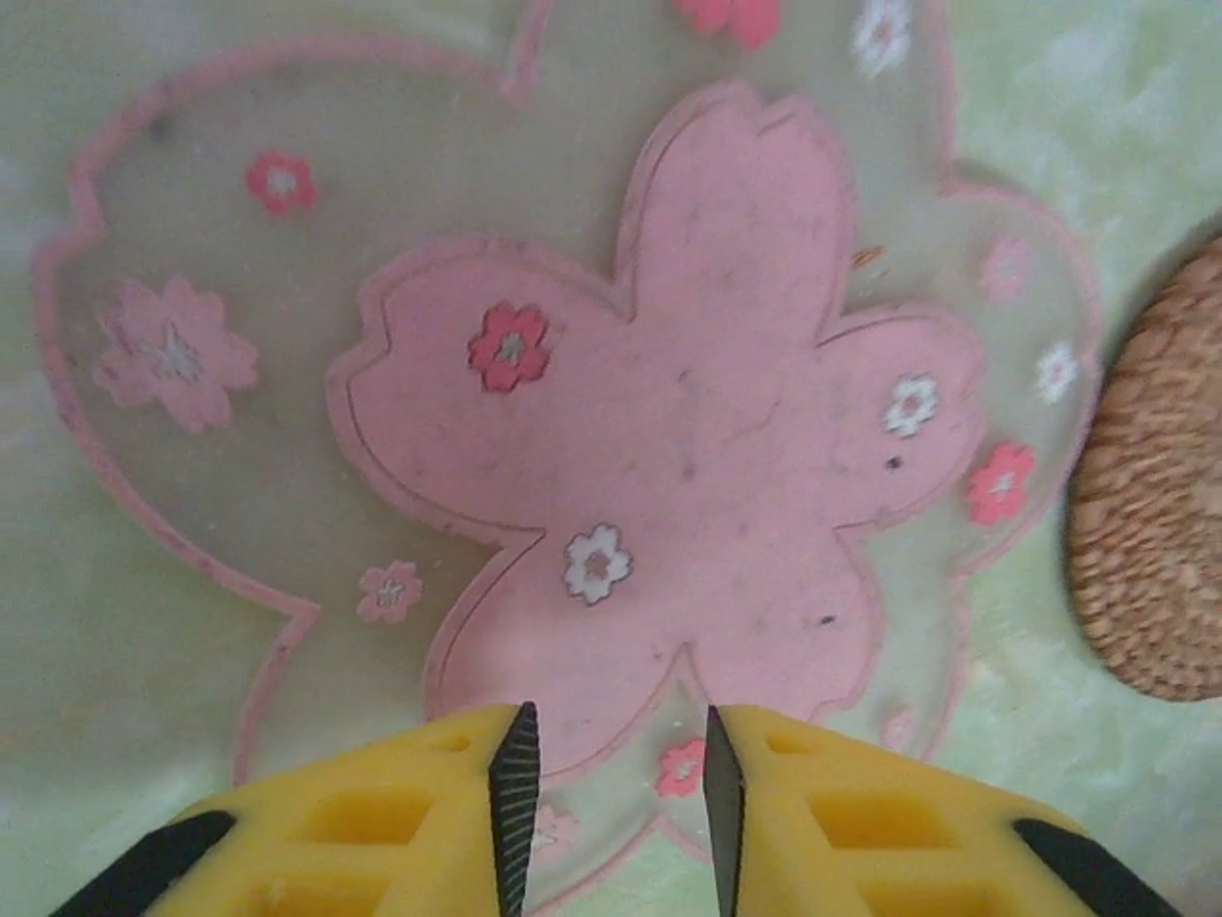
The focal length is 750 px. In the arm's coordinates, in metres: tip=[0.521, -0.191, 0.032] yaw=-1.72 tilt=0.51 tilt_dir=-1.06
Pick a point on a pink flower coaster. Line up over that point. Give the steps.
Pink flower coaster: pixel (667, 442)
Going straight down, the gripper lands at: (581, 647)
Error right in the image ≈ 0.013 m
Error up in the image ≈ 0.029 m
Image right, in the arm's axes = (cos(yaw), sin(yaw)) = (cos(-1.72), sin(-1.72)) = (-0.149, -0.989)
Image up, in the arm's axes = (-sin(yaw), cos(yaw)) = (0.989, -0.149)
Move = error right × image right + error up × image up = 0.013 × (-0.149, -0.989) + 0.029 × (0.989, -0.149) = (0.027, -0.017) m
Goal = tip + move = (0.521, -0.191) + (0.027, -0.017) = (0.548, -0.208) m
Length of the move = √(0.027² + (-0.017)²) = 0.032 m
Lined up already (within 0.02 m)? 0.032 ≥ 0.02, so no
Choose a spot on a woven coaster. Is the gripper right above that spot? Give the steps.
Woven coaster: pixel (1156, 505)
Going straight down, the gripper lands at: (581, 647)
Error right in the image ≈ 0.119 m
Error up in the image ≈ 0.010 m
Image right, in the arm's axes = (cos(yaw), sin(yaw)) = (cos(-1.72), sin(-1.72)) = (-0.149, -0.989)
Image up, in the arm's axes = (-sin(yaw), cos(yaw)) = (0.989, -0.149)
Move = error right × image right + error up × image up = 0.119 × (-0.149, -0.989) + 0.010 × (0.989, -0.149) = (-0.008, -0.119) m
Goal = tip + move = (0.521, -0.191) + (-0.008, -0.119) = (0.513, -0.310) m
Length of the move = √((-0.008)² + (-0.119)²) = 0.119 m
Lined up (within 0.02 m)? 0.119 ≥ 0.02, so no
